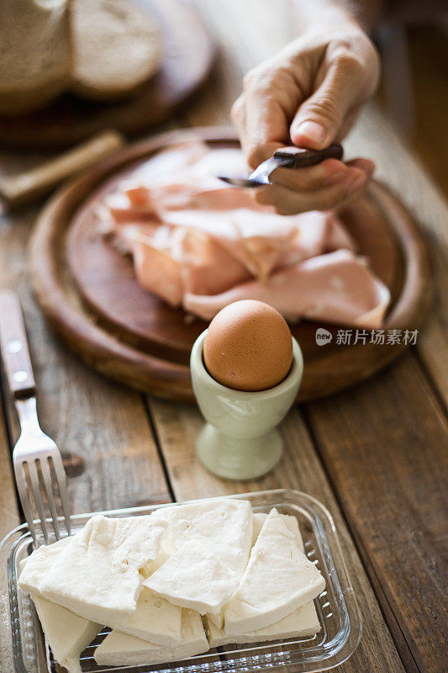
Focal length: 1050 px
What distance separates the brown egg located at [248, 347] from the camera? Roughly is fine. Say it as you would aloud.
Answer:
five hundred twenty-nine millimetres
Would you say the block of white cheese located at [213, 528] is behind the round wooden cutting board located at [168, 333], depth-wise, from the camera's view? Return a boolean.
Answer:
false
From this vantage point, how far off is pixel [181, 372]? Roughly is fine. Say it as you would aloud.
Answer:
six hundred twenty-one millimetres
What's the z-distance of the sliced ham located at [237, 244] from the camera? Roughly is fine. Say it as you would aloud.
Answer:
six hundred forty-one millimetres
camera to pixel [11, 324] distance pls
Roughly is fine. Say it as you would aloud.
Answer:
six hundred thirty-eight millimetres
